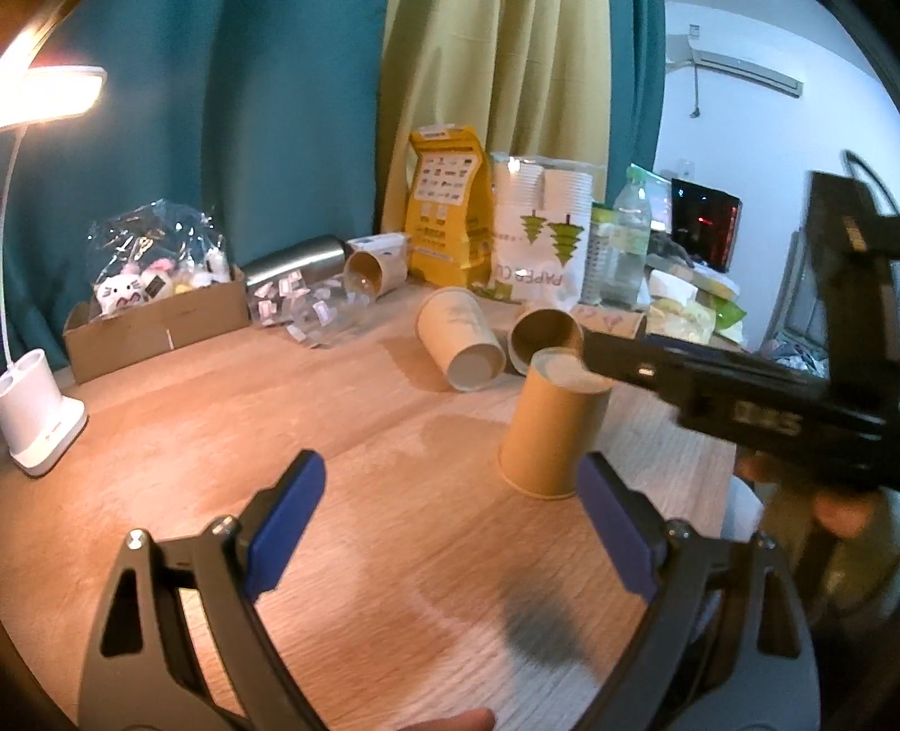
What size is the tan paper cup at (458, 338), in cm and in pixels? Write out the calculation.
Actual size ~ 10.1 cm
Endpoints: (434, 291), (483, 387)
Size in pixels = sqrt((483 - 434)**2 + (387 - 291)**2) = 108 px
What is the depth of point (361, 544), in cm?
16.6
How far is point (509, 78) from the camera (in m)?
0.52
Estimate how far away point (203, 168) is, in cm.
33.8
